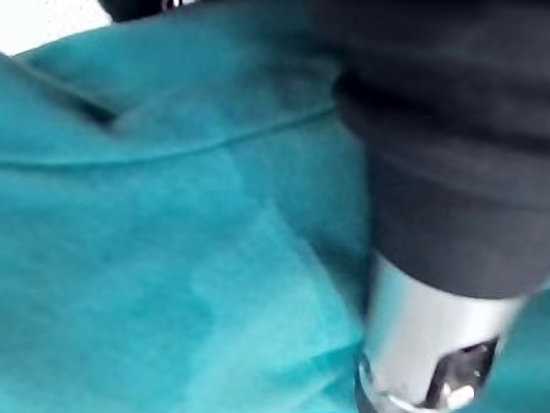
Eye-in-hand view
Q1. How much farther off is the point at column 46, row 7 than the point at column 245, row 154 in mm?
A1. 237 millimeters

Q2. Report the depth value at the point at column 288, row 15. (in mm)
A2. 69 millimeters

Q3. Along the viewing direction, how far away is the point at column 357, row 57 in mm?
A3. 57 millimeters

